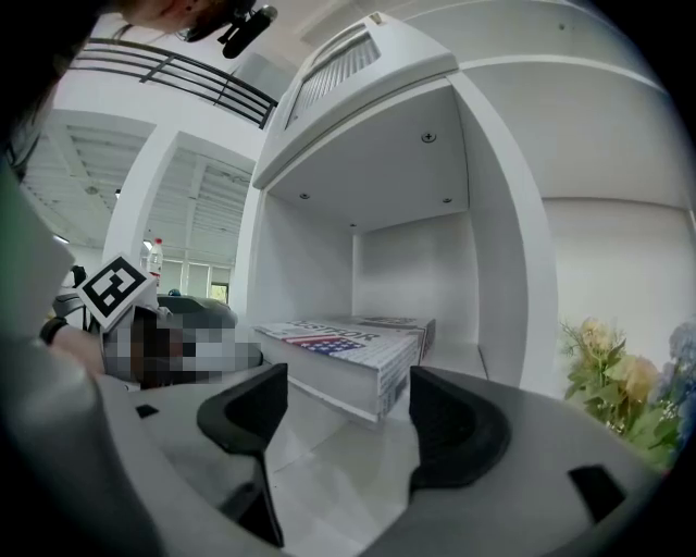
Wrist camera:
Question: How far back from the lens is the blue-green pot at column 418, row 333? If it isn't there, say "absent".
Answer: absent

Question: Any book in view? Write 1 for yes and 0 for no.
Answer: 1

